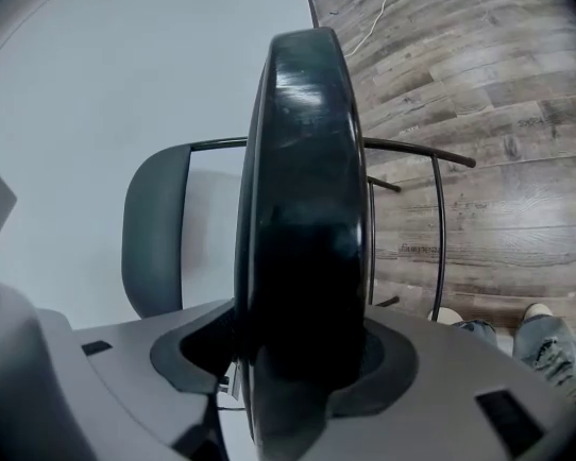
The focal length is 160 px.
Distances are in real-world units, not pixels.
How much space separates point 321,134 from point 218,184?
0.485 meters

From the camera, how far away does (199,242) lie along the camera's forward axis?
451 millimetres

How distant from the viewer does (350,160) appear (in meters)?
0.072

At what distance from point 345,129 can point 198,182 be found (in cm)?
49.6

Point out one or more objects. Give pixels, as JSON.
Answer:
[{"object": "thin leg tube", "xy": [442, 224]}, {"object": "backrest", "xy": [155, 227]}]

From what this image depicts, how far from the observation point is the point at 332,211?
0.234 feet

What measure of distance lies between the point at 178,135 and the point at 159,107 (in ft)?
0.411

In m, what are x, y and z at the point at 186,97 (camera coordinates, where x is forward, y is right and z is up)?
(0.384, -0.346, 0.457)

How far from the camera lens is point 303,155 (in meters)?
0.071

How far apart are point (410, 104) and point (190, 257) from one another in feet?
3.385

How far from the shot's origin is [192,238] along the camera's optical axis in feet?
1.449

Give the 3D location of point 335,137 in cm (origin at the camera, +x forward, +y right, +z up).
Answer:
(7.3, 2.5, 4.7)

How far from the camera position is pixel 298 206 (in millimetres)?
71

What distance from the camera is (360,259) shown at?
70 mm

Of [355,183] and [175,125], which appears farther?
[175,125]

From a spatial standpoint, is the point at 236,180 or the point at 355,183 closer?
the point at 355,183

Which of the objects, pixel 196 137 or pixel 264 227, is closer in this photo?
pixel 264 227

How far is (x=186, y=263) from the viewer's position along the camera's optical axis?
0.426m
